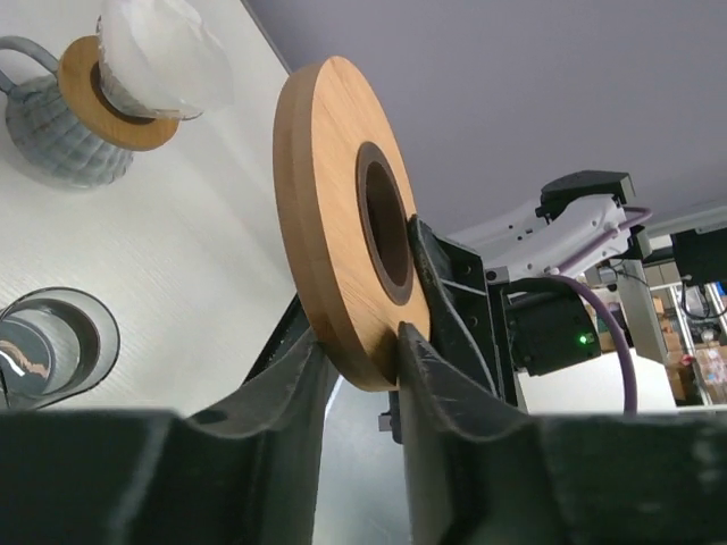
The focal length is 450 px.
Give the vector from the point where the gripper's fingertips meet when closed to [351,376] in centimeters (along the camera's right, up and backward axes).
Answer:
(-0.3, -1.2, 1.7)

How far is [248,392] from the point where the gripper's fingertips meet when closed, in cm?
6.5

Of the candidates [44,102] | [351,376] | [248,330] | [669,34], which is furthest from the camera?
[669,34]

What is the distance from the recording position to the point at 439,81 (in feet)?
2.576

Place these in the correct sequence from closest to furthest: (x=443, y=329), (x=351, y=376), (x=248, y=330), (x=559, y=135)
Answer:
1. (x=351, y=376)
2. (x=443, y=329)
3. (x=248, y=330)
4. (x=559, y=135)

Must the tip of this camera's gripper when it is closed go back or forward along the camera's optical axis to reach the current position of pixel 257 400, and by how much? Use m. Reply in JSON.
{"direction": "back", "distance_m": 0.066}

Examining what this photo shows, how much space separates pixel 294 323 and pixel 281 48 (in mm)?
523

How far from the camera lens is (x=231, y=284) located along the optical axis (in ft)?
1.837

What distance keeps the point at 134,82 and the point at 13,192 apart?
0.171m

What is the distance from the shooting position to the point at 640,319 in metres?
1.043

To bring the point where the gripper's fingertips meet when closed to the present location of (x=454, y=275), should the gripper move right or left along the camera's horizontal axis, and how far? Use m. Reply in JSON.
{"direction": "right", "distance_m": 0.052}

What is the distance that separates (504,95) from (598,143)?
7.49 inches

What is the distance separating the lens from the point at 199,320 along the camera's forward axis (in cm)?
51.0

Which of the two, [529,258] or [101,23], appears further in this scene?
[529,258]

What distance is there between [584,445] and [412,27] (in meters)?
0.828

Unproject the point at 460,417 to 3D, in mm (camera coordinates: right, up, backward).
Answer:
(15, -23, -72)

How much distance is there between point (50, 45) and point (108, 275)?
0.241m

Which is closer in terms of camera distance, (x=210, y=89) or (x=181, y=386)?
(x=210, y=89)

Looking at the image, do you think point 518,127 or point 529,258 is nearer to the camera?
point 529,258

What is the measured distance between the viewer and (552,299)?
315 millimetres

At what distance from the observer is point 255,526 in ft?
0.201

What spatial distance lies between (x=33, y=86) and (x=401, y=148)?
2.054 feet

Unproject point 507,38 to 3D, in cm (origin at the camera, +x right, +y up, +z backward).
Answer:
(22.6, 38.5, -71.1)

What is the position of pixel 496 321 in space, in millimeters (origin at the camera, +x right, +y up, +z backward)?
(77, -27, -264)

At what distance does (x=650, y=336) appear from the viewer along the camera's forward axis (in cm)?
102.0

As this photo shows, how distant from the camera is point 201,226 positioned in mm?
543

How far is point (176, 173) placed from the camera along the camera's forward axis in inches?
20.95
